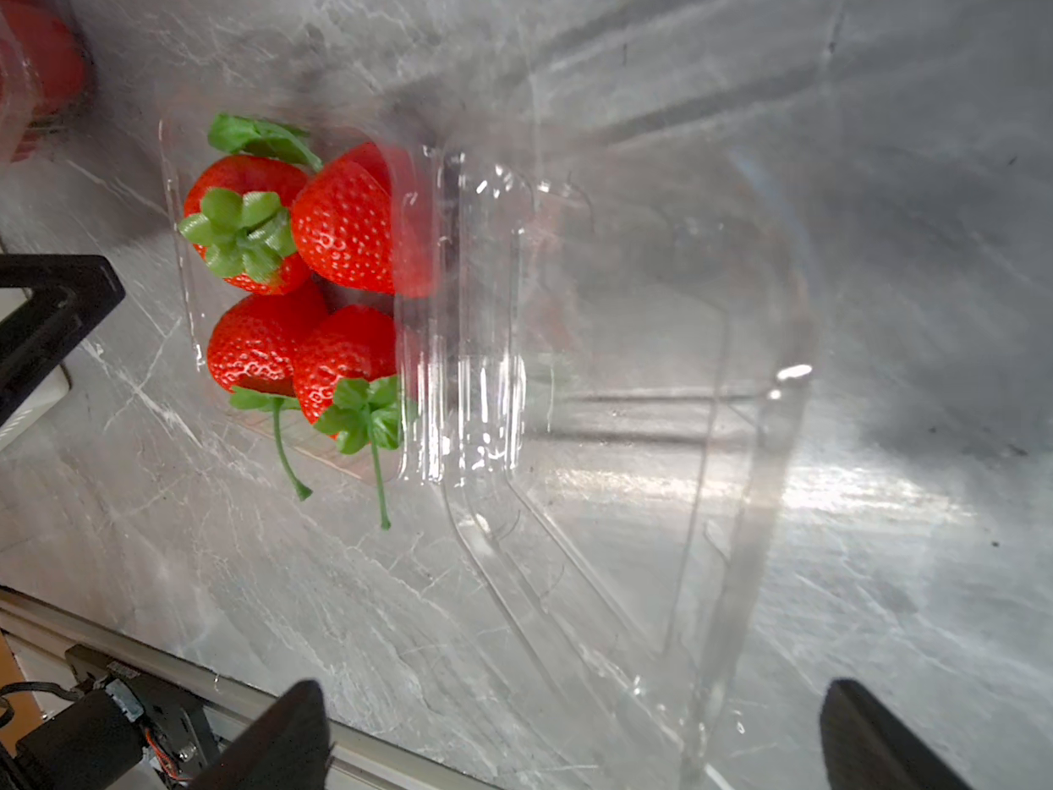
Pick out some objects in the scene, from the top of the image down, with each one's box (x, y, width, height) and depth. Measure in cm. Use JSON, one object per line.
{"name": "red strawberry", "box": [293, 143, 139, 153], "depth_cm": 14.6}
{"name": "red strawberry", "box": [181, 156, 129, 138], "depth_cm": 16.4}
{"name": "red strawberry", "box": [206, 281, 121, 116], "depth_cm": 18.2}
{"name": "red strawberry", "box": [293, 305, 104, 119], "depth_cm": 16.7}

